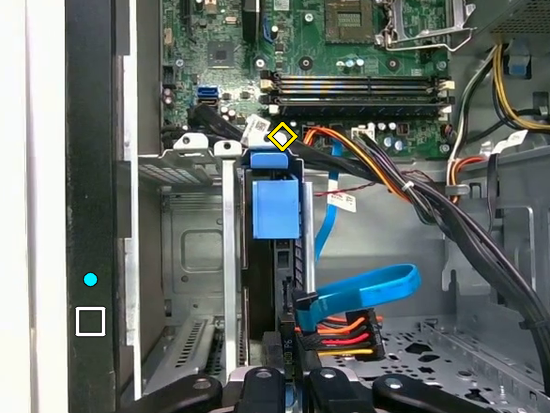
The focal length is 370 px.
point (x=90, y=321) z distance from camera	5.6 inches.
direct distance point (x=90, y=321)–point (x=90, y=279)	0.7 inches.
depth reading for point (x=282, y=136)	6.6 inches.
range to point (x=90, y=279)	5.7 inches.
